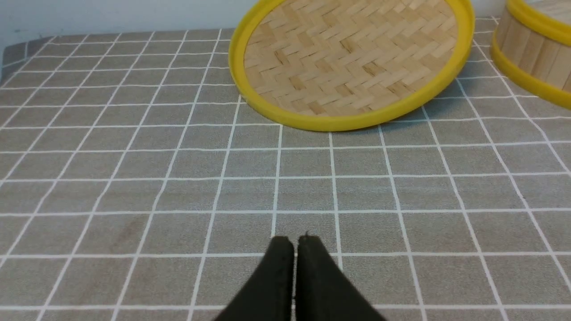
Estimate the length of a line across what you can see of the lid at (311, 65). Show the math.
True span: about 23.6 cm
Edges: (229, 65), (463, 65)
Apparent span = 463 - 229 = 234 px
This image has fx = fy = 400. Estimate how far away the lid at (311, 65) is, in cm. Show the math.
Distance from the camera = focal length * true span / apparent span = 400 * 23.6 / 234 = 40.3 cm
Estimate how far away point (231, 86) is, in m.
0.455
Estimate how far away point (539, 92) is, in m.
0.408
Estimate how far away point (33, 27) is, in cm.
58.9
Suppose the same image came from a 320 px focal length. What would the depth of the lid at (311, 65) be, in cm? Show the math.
Distance from the camera = focal length * true span / apparent span = 320 * 23.6 / 234 = 32.3 cm
